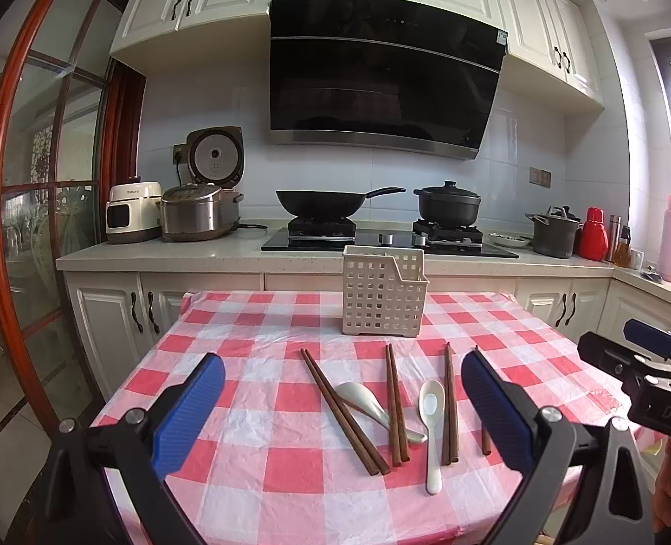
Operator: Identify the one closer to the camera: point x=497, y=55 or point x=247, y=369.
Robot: point x=247, y=369
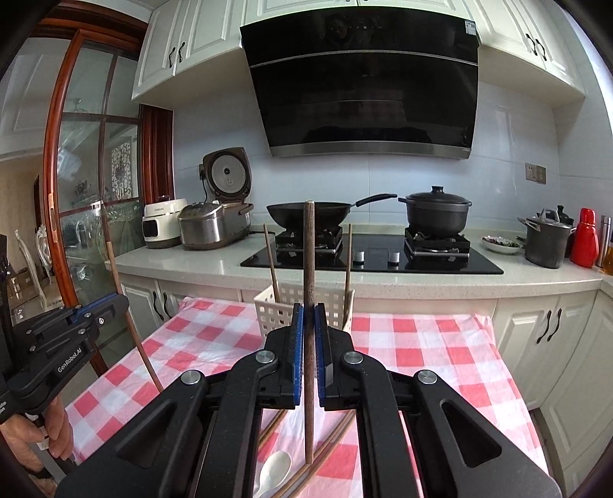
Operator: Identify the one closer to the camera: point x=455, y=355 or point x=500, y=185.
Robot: point x=455, y=355
